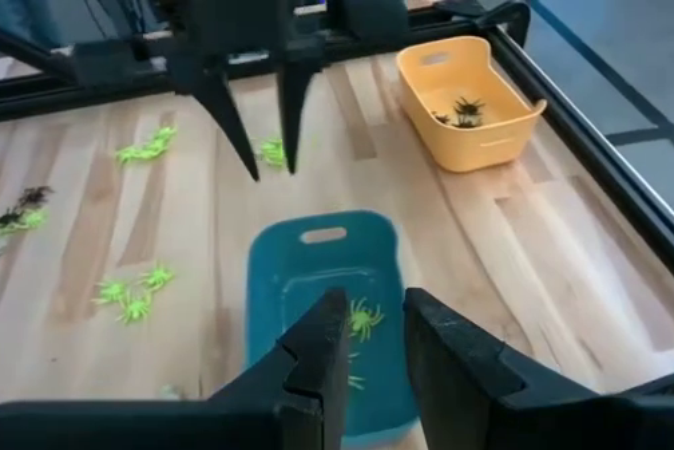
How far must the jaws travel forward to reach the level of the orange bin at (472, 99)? Approx. 16in
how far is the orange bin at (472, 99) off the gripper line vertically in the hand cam Up by 1in
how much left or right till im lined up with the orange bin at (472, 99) Right by 5in
